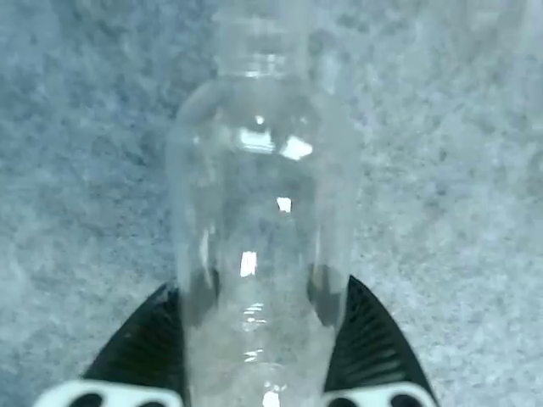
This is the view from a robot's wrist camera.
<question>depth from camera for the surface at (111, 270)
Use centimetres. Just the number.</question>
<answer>11.7</answer>
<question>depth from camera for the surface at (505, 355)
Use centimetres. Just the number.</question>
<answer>12.8</answer>
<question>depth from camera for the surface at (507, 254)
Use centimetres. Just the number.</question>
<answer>11.3</answer>
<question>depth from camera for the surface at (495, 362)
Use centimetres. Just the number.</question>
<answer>12.9</answer>
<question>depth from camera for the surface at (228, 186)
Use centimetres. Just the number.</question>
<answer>10.1</answer>
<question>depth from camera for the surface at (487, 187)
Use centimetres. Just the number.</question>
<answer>10.6</answer>
